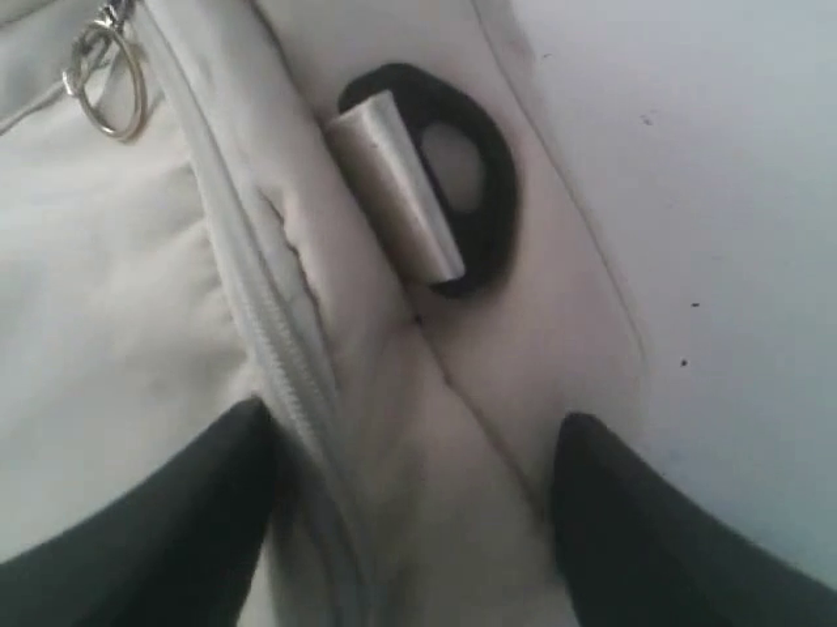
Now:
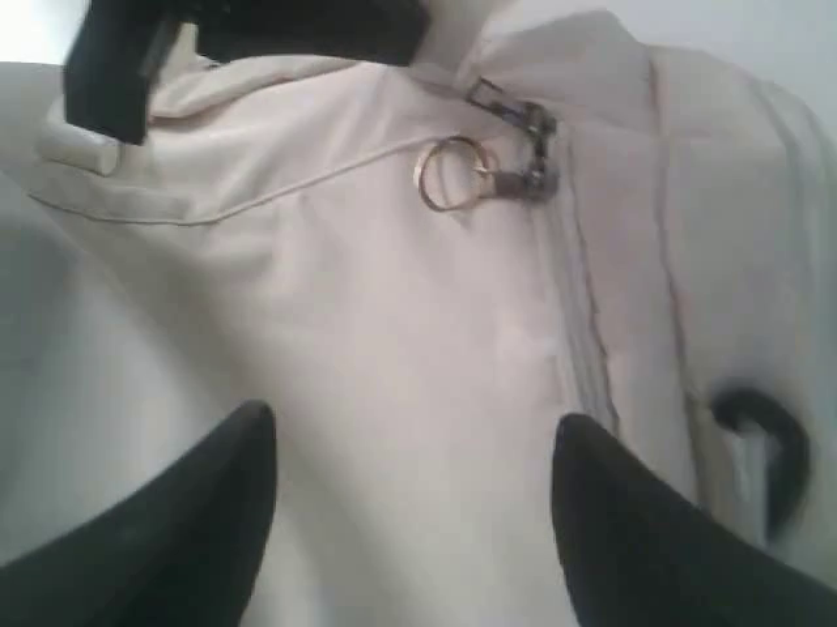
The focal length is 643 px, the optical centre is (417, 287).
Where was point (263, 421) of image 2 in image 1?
on the gripper
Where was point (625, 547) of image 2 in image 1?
on the gripper
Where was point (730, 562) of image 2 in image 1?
on the gripper
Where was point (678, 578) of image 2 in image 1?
on the gripper
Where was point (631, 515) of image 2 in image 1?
on the gripper
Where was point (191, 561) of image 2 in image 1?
on the gripper
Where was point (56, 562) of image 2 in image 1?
on the gripper
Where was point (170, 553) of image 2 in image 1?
on the gripper
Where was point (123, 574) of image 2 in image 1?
on the gripper
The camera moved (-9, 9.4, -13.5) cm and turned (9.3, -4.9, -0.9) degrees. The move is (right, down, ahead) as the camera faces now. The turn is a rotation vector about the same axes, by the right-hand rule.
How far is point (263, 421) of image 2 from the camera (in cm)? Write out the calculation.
In image 1: it moves with the camera, so can't triangulate
Estimated depth ≈ 10.7 cm
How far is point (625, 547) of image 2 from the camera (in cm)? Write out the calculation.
In image 1: it moves with the camera, so can't triangulate
Estimated depth ≈ 8.5 cm
